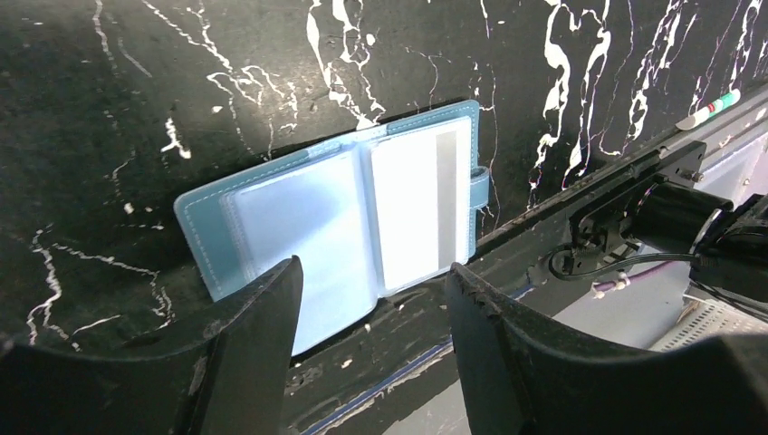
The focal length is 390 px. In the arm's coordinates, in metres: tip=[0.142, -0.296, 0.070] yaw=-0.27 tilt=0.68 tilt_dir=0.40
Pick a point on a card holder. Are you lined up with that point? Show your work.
Card holder: pixel (360, 204)
Going straight down, the gripper lands at: (324, 225)
Error right in the image ~ 0.020 m
Error up in the image ~ 0.006 m
Image right, in the arm's axes = (cos(yaw), sin(yaw)) = (cos(-0.27), sin(-0.27)) = (0.964, -0.267)
Image up, in the arm's axes = (-sin(yaw), cos(yaw)) = (0.267, 0.964)
Move = error right * image right + error up * image up = 0.020 * (0.964, -0.267) + 0.006 * (0.267, 0.964) = (0.021, 0.000) m
Target = tip + move = (0.142, -0.296) + (0.021, 0.000) = (0.163, -0.296) m
Length of the move = sqrt(0.021**2 + 0.000**2) = 0.021 m
Lined up (within 0.02 m)? 0.021 >= 0.02, so no
